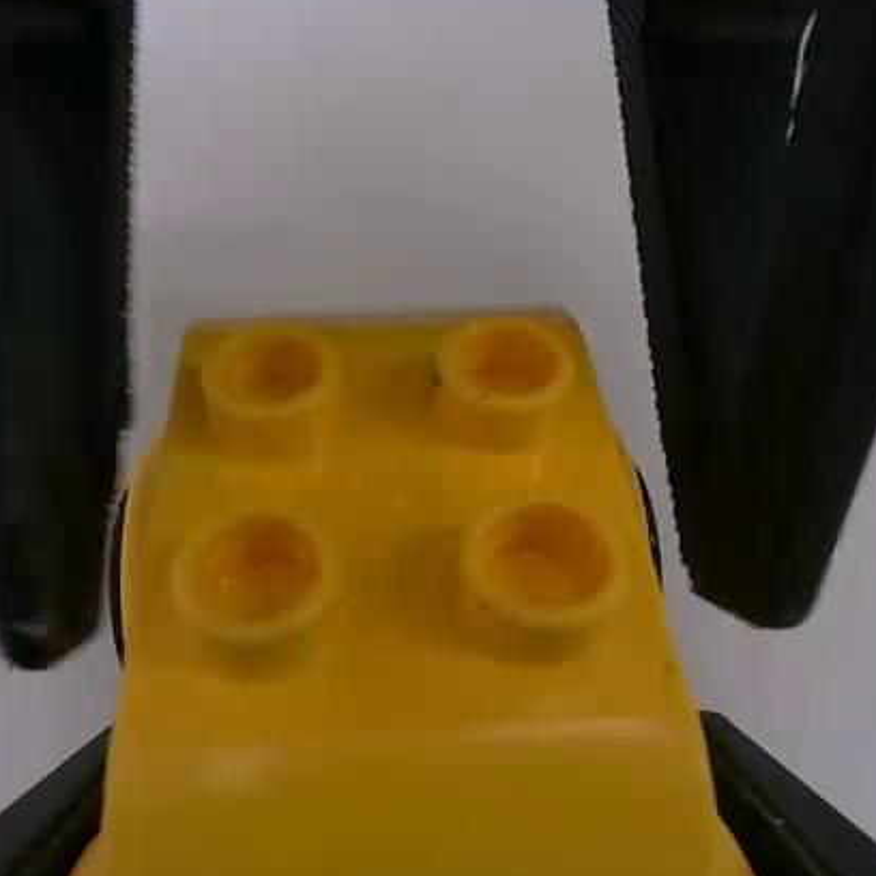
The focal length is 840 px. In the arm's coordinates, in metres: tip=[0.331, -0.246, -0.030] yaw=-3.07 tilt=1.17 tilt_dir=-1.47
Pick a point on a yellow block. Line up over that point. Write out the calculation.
Yellow block: at (406, 743)
Where the gripper would land: (413, 767)
Offset right in the picture: about 0.003 m
Offset up in the picture: about -0.017 m (as if seen from straight overhead; perspective puts the point's pixel above the landing spot)
Picture right, in the arm's axes = (cos(yaw), sin(yaw)) = (cos(-3.07), sin(-3.07)) = (-0.997, -0.072)
Picture up, in the arm's axes = (-sin(yaw), cos(yaw)) = (0.072, -0.997)
Move = offset right * picture right + offset up * picture up = 0.003 * (-0.997, -0.072) + (-0.017) * (0.072, -0.997) = (-0.004, 0.017) m
Goal = tip + move = (0.331, -0.246) + (-0.004, 0.017) = (0.327, -0.229) m
Distance to move = sqrt((-0.004)^2 + 0.017^2) = 0.017 m
Lined up already (within 0.02 m)? 0.017 < 0.02, so yes
